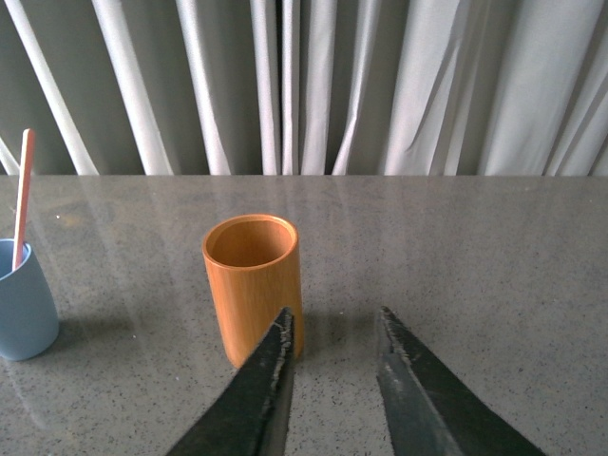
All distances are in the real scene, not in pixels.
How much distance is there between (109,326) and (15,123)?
52.6 centimetres

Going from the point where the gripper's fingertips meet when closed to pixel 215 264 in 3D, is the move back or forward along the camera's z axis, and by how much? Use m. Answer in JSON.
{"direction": "forward", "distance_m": 0.187}

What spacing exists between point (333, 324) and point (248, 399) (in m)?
0.352

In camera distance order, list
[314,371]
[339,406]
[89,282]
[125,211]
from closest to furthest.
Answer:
[339,406] < [314,371] < [89,282] < [125,211]

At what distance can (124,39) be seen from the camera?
580 millimetres

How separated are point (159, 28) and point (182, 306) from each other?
0.458 metres

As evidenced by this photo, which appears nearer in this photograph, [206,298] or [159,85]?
[206,298]

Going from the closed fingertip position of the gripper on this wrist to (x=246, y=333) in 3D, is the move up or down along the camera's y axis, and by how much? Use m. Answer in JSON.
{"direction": "down", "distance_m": 0.064}

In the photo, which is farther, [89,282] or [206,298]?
[89,282]

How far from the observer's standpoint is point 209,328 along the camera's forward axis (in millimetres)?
406

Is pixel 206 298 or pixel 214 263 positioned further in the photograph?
pixel 206 298

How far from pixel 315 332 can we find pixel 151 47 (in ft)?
1.729

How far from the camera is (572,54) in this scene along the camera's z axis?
547 mm

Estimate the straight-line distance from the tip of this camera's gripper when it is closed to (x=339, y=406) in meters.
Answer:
0.265

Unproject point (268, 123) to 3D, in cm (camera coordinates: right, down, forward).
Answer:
(-6.2, -19.0, 65.9)

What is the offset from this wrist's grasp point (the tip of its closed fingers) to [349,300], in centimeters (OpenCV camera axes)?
(4.4, 5.7, 33.8)

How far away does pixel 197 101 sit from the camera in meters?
0.644

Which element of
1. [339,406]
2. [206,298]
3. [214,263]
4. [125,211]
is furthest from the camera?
[125,211]

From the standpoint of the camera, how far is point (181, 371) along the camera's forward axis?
1.186ft

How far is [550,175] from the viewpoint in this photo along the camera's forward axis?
2.241ft

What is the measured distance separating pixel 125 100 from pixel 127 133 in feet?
0.272

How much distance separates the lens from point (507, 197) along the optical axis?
0.629 metres

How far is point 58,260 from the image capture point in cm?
51.2

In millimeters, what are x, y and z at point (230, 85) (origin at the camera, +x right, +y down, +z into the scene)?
(-126, -252, 646)

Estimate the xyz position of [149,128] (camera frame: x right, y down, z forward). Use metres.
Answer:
(-0.275, -0.184, 0.670)

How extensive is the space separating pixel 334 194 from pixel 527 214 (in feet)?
1.001

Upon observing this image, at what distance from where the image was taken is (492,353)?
0.371 m
